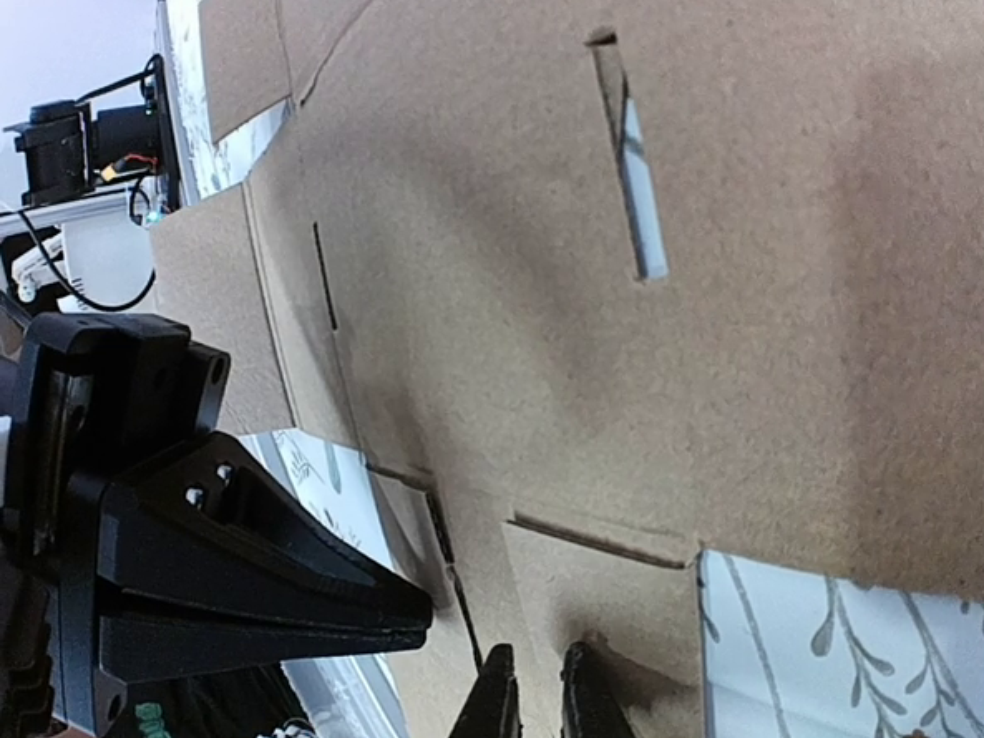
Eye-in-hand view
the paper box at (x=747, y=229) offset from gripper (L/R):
right: 2 centimeters
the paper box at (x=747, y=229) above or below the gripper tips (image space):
above
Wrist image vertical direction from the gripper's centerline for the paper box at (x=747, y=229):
up
